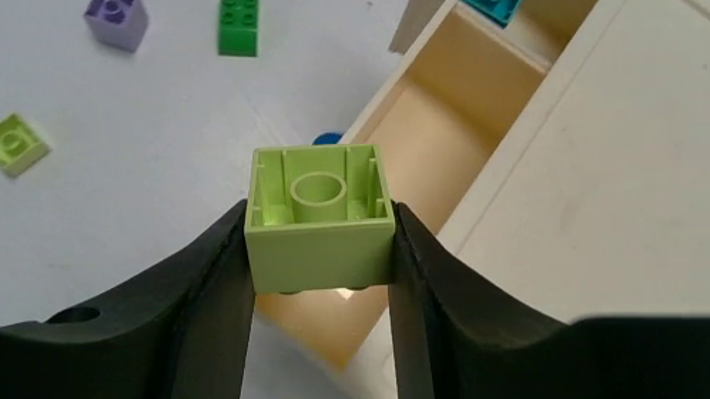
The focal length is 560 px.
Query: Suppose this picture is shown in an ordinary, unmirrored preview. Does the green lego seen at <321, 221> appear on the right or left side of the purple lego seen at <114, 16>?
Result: right
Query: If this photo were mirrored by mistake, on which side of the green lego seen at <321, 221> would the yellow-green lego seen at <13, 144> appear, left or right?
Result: right
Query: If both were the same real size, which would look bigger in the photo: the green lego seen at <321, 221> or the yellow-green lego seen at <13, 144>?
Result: the green lego
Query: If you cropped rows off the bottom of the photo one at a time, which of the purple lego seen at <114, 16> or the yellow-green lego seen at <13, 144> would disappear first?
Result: the yellow-green lego
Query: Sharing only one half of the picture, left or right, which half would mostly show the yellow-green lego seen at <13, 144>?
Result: left
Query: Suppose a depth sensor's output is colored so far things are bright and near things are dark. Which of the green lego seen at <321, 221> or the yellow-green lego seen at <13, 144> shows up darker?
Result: the green lego
